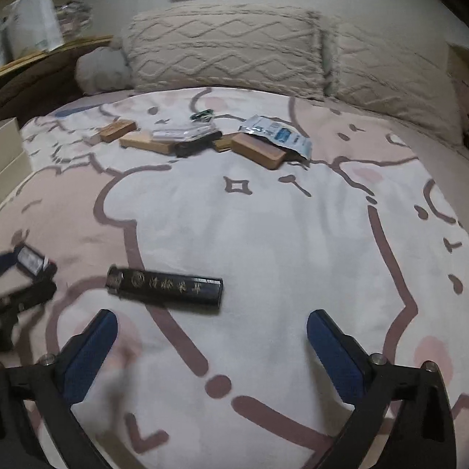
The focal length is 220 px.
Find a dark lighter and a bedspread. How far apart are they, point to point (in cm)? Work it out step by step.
Dark lighter: pixel (145, 286), depth ≈ 13.4 cm
Bedspread: pixel (355, 234), depth ≈ 16.5 cm
Difference across the image ≈ 16.8 cm
Depth difference = 16.5 − 13.4 = 3.1 cm
Distance = √(difference across the image² + depth difference²) = √(16.8² + 3.1²) = 17.1 cm
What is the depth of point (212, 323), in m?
0.125
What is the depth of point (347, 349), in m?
0.069
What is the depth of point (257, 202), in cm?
18.9
